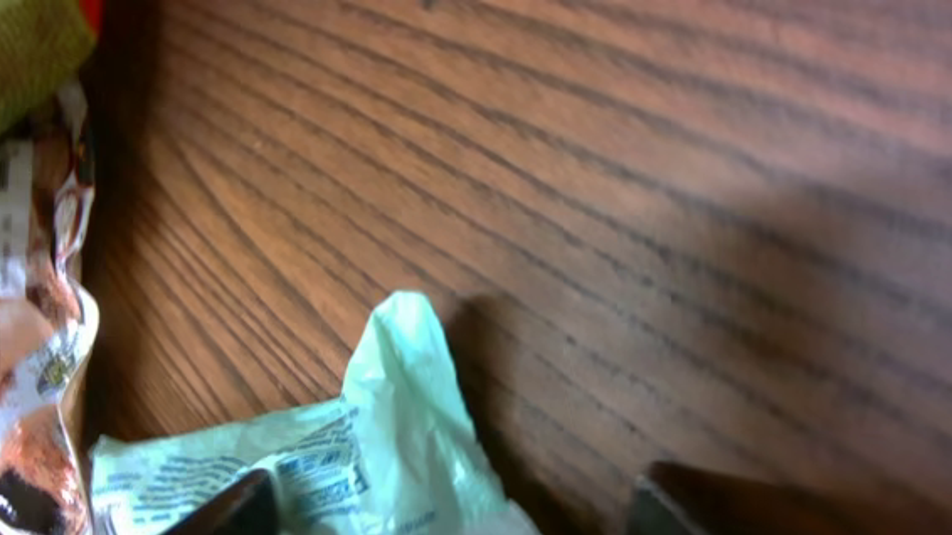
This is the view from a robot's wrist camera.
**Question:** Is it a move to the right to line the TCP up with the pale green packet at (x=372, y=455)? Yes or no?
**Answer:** no

